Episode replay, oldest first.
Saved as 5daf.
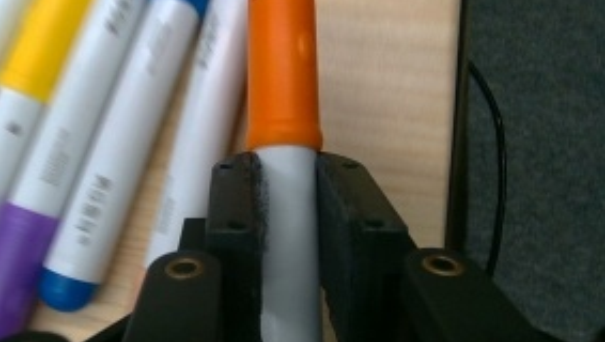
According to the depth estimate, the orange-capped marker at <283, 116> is 9 centimeters from the camera.
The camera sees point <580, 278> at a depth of 77 centimeters.
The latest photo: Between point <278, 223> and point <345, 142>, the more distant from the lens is point <345, 142>.
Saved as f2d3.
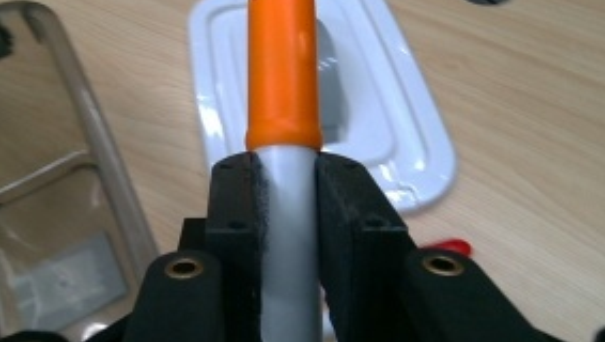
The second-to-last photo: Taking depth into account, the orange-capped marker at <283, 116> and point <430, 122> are 6 centimeters apart.
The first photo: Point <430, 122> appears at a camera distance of 14 centimeters.
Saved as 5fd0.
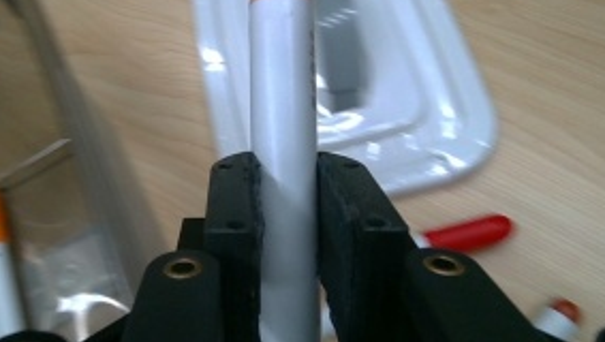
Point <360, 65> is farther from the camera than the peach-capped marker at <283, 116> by 20 centimeters.
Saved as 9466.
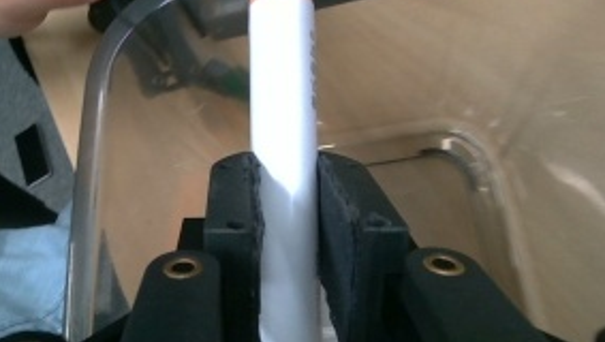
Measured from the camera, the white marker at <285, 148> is 9 centimeters away.
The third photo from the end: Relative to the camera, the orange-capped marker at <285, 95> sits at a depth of 10 centimeters.
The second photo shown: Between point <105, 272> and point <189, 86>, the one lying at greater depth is point <189, 86>.
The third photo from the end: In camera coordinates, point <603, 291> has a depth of 30 centimeters.
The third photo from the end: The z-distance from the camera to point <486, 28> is 40 centimeters.
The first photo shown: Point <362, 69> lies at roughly 14 centimeters from the camera.
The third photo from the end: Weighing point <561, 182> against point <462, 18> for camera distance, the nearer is point <561, 182>.
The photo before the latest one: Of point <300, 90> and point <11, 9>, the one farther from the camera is point <11, 9>.
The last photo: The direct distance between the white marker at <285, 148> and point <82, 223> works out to 8 centimeters.
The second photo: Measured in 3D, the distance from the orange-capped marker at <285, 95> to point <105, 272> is 25 centimeters.
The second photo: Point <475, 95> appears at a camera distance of 36 centimeters.
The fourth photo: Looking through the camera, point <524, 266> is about 23 centimeters away.
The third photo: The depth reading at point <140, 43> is 35 centimeters.
